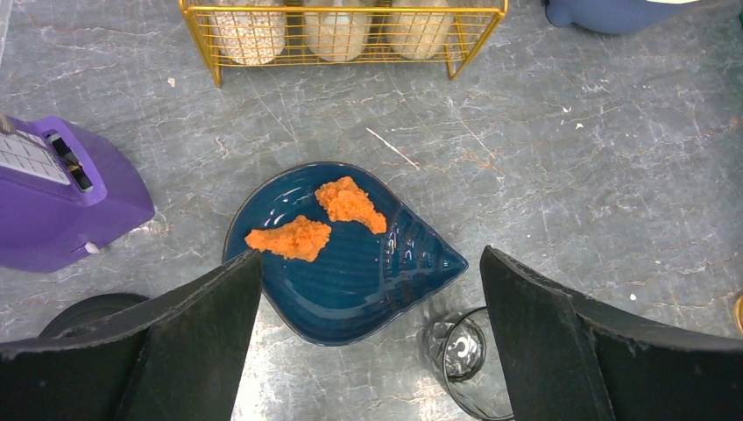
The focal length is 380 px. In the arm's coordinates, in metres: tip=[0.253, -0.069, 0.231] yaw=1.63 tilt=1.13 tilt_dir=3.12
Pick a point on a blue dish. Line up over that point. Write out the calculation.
Blue dish: pixel (336, 296)
Where the gripper would land: (338, 287)
Offset right in the picture ≈ -0.001 m
Offset up in the picture ≈ -0.008 m
Picture right, in the arm's axes = (cos(yaw), sin(yaw)) = (cos(1.63), sin(1.63)) = (-0.059, 0.998)
Picture up, in the arm's axes = (-sin(yaw), cos(yaw)) = (-0.998, -0.059)
Move = offset right × picture right + offset up × picture up = -0.001 × (-0.059, 0.998) + (-0.008) × (-0.998, -0.059) = (0.008, -0.001) m
Target = tip + move = (0.253, -0.069) + (0.008, -0.001) = (0.261, -0.070) m
Distance to move = √(0.008² + (-0.001)²) = 0.008 m
Already lined up (within 0.02 m)? 0.008 < 0.02, so yes
